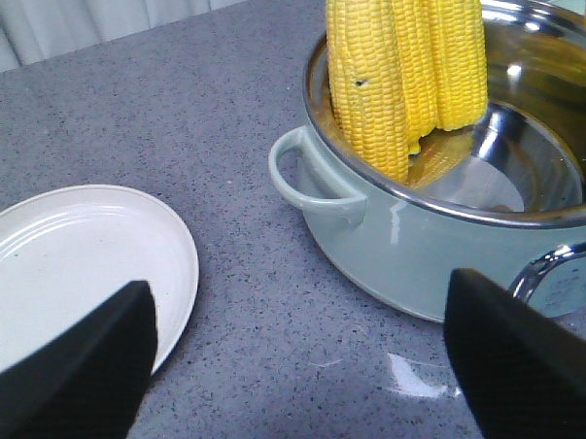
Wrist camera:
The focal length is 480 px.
- what's the forward distance to the cream plate at (76, 242) from the fingertips along the gripper's pointing direction
- 0.25 m.
- Lateral offset, tool tip to the cream plate at (76, 242)?
- Left 0.18 m.
